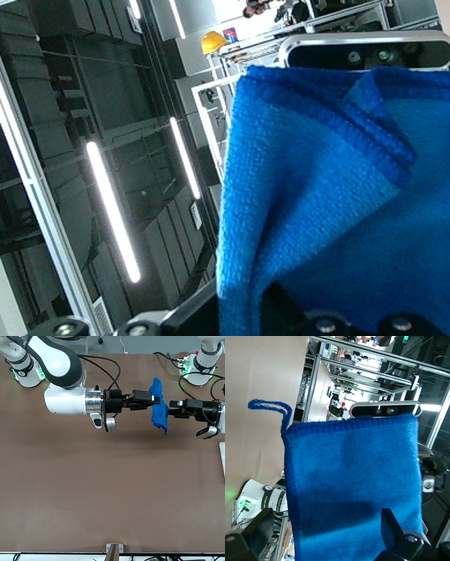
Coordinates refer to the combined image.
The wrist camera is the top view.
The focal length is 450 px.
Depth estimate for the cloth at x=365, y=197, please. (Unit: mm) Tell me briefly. 119 millimeters, roughly.
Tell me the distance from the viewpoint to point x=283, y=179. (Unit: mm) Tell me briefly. 126 millimeters or so.
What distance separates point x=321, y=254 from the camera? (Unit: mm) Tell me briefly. Looks like 134 millimeters.
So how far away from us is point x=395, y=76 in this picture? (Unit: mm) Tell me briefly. Its depth is about 130 millimeters.
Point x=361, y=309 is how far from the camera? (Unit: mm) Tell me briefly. Its depth is about 136 millimeters.
